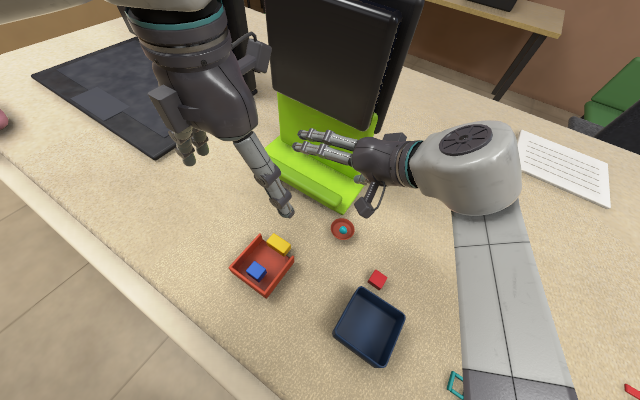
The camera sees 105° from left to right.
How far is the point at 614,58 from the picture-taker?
199.9cm

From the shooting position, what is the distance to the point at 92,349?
1.063 metres

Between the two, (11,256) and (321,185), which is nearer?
(321,185)

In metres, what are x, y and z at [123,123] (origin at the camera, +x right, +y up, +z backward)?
(-0.605, 0.236, -0.763)

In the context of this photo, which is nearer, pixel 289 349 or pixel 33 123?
pixel 289 349

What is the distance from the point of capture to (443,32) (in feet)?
8.200

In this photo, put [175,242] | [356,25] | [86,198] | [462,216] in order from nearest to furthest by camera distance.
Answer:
[462,216]
[356,25]
[175,242]
[86,198]

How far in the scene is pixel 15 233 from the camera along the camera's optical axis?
132.3cm

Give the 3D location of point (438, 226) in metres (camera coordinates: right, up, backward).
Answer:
(0.314, -0.070, -0.656)

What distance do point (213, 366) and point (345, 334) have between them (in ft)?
0.878

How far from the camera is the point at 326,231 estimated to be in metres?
0.624

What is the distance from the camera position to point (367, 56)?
0.418 meters

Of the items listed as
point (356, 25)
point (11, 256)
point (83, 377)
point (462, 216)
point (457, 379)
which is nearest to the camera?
point (462, 216)

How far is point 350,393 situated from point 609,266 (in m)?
0.724

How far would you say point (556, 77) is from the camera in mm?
2263

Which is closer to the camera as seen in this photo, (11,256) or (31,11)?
(31,11)

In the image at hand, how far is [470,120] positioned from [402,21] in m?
0.698

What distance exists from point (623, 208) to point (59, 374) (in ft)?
6.888

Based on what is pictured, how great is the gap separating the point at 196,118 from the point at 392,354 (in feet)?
1.716

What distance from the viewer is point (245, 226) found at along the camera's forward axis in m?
0.615

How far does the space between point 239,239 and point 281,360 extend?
0.893 feet

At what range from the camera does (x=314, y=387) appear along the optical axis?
445 millimetres

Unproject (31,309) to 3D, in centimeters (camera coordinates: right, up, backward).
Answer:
(-131.7, -50.0, -113.0)
